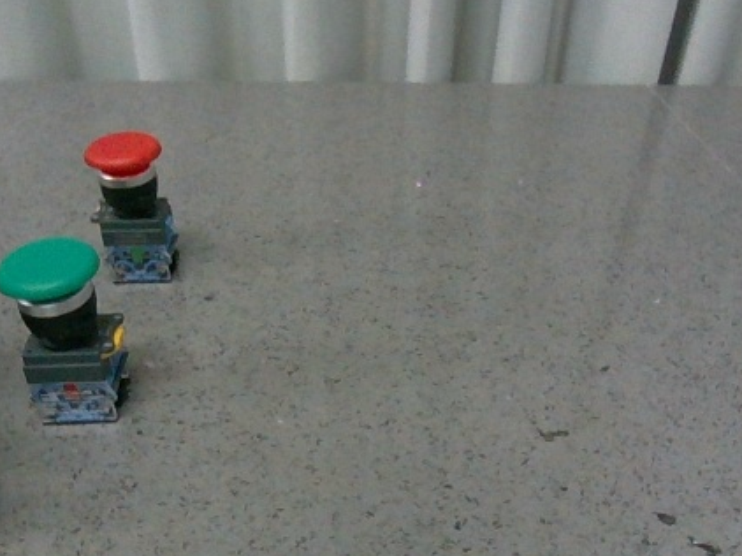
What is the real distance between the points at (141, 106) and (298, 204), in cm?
23.1
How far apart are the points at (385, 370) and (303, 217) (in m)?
0.15
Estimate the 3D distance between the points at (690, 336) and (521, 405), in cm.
10.8
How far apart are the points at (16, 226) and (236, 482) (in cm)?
25.6
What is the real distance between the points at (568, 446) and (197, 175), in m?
0.32
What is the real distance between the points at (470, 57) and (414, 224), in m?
0.34
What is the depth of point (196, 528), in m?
0.26
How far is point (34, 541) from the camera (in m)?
0.25
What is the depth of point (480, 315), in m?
0.36
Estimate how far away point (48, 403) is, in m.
0.29
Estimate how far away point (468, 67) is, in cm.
71.0
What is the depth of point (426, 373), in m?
0.33
